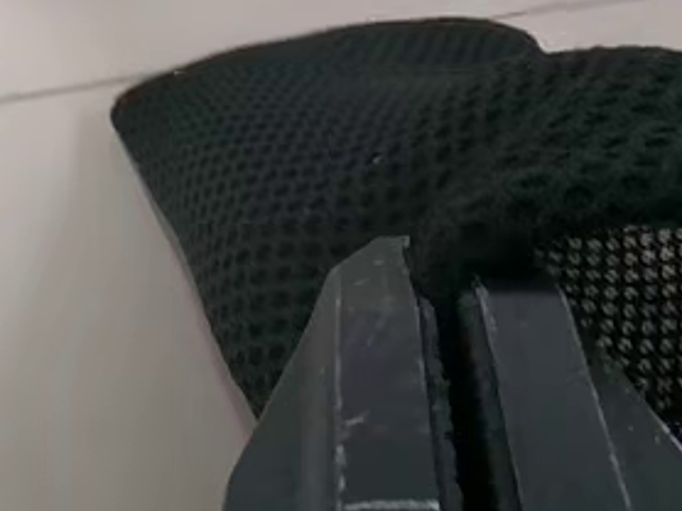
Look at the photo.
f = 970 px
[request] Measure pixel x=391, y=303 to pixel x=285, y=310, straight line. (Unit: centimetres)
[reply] 4.9 centimetres
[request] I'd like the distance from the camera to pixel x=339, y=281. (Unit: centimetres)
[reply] 7.9 centimetres
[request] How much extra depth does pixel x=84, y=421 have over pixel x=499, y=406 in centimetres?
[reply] 8.2 centimetres
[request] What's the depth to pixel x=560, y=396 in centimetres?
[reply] 6.7 centimetres
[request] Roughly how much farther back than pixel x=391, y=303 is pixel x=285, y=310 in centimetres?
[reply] 4.7 centimetres
